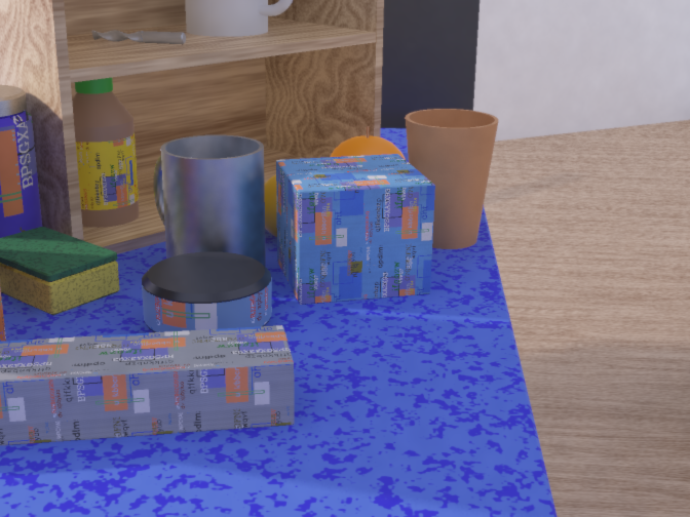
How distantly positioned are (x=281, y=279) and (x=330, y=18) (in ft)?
1.100

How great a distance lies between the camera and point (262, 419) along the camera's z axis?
529mm

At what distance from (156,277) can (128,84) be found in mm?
353

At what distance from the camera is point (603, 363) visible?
2034 millimetres

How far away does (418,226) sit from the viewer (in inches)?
27.14

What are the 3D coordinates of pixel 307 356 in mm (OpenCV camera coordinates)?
(-23, 61, 613)

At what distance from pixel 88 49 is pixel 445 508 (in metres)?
0.510

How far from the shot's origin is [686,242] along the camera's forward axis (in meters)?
2.748

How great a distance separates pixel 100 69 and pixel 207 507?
38.6 cm

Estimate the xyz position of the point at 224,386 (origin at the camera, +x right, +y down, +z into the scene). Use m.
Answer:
(-0.063, 0.067, 0.518)

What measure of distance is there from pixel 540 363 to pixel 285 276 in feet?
4.542

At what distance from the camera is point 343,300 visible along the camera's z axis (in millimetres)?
695

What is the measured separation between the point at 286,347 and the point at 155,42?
0.398 metres

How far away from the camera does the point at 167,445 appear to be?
1.680 feet

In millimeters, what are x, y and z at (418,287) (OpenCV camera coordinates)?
(52, 21, 706)

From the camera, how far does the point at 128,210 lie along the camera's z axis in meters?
0.822

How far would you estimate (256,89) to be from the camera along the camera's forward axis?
1.043 meters

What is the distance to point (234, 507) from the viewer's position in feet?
1.516
